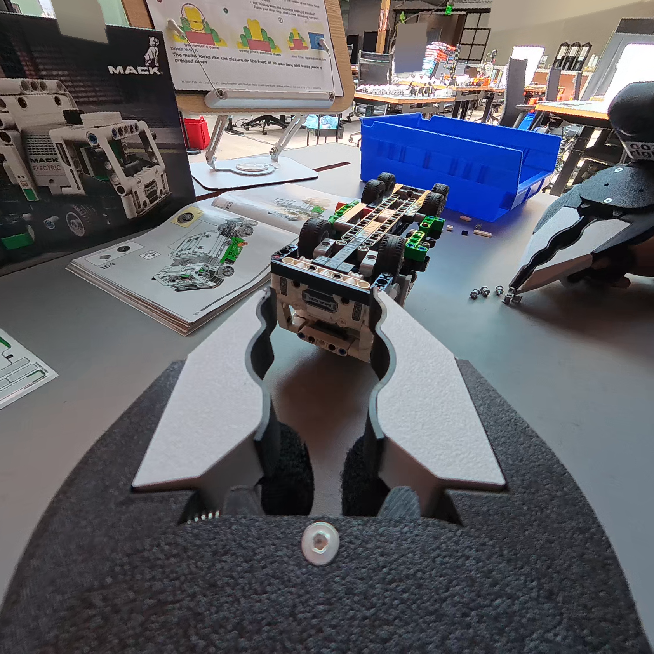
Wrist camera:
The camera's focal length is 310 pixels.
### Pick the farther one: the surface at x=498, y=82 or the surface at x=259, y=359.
The surface at x=498, y=82

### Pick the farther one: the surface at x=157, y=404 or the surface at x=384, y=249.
The surface at x=384, y=249

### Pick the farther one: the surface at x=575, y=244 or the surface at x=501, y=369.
The surface at x=575, y=244

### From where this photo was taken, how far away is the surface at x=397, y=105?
321 centimetres

